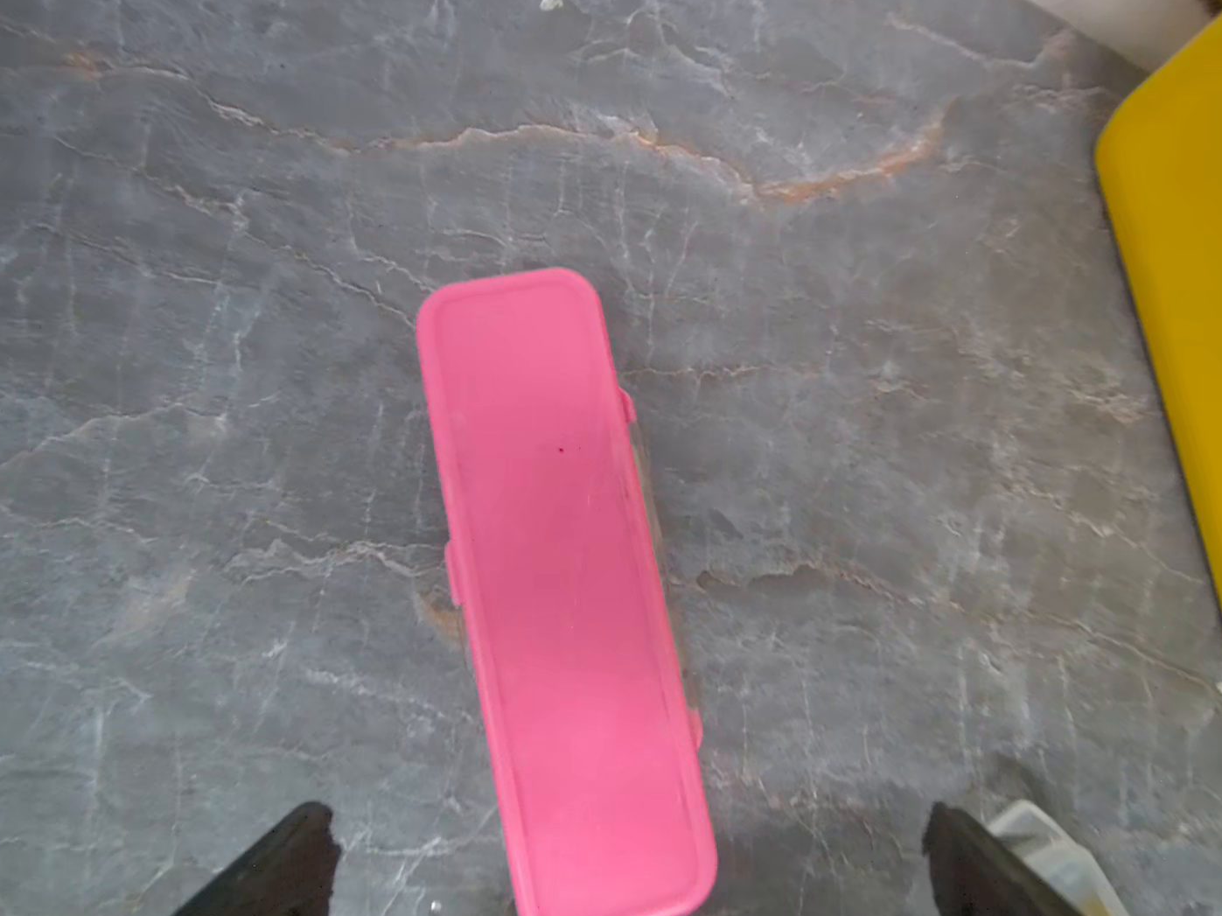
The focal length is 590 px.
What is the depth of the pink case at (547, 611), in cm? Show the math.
Actual size ≈ 4.8 cm
Endpoints: (467, 627), (662, 589)
Apparent size = √((662 − 467)² + (627 − 589)²) = 199 px
Distance = focal length × actual size / apparent size = 590 × 4.8 / 199 = 14.2 cm
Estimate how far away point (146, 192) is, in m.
0.16
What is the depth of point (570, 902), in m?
0.14
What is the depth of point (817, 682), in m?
0.17
